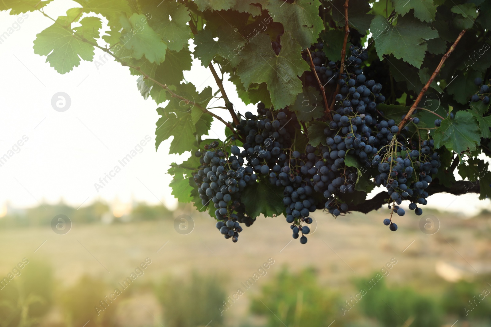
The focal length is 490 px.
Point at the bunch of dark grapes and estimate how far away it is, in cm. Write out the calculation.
Pixel: (225, 187)
Endpoints: (215, 140), (237, 241)
Span in pixels = sqrt((237 - 215)**2 + (241 - 140)**2) = 103 px
Physical span ~ 16.8 cm
Depth = focal length * physical span / span in pixels = 490 * 16.8 / 103 = 79.9 cm
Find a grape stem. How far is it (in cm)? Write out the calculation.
Pixel: (429, 81)
Endpoints: (397, 133), (463, 29)
Span in pixels = sqrt((463 - 397)**2 + (133 - 29)**2) = 123 px
Physical span ~ 18.5 cm
Depth = focal length * physical span / span in pixels = 490 * 18.5 / 123 = 73.7 cm
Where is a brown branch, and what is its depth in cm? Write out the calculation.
Pixel: (431, 191)
Endpoints: (349, 208), (478, 184)
Span in pixels = sqrt((478 - 349)**2 + (208 - 184)**2) = 131 px
Physical span ~ 23.2 cm
Depth = focal length * physical span / span in pixels = 490 * 23.2 / 131 = 86.8 cm
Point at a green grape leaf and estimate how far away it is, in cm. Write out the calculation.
Pixel: (273, 67)
Endpoints: (249, 43), (298, 93)
Span in pixels = sqrt((298 - 249)**2 + (93 - 43)**2) = 70 px
Physical span ~ 10.3 cm
Depth = focal length * physical span / span in pixels = 490 * 10.3 / 70 = 72.1 cm
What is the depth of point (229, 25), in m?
0.746
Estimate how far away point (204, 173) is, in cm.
81.7
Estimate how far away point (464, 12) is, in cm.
76.7
